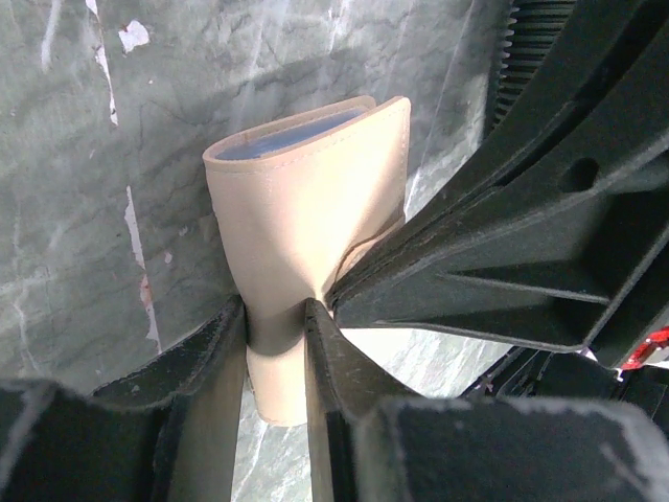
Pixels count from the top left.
### what's the real distance point (606,32) to point (111,138)
12.4 cm

### ok so point (246,188) and point (166,388), which one is further away from the camera in this shot
point (246,188)

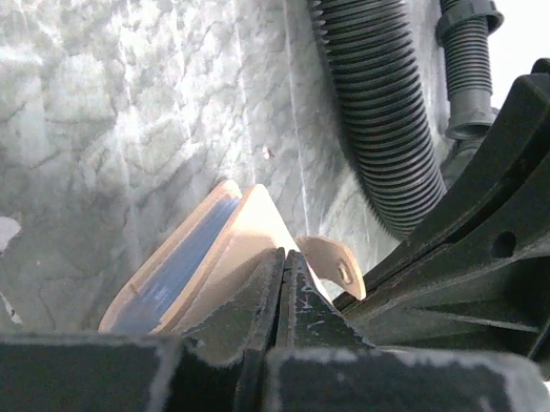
### what's the real distance point (16,105) to point (69,73)
1.8 cm

### ok so point (16,105) and point (504,179), which one is further away from the camera in this shot
point (504,179)

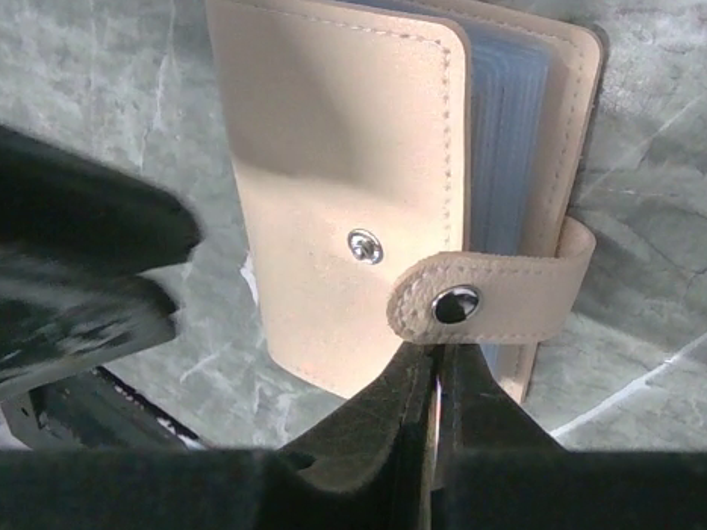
### what's the real distance point (164,240) to point (683,74)
10.0 cm

### ok so point (618,506) and point (464,323), which one is further away from the camera in this shot
point (464,323)

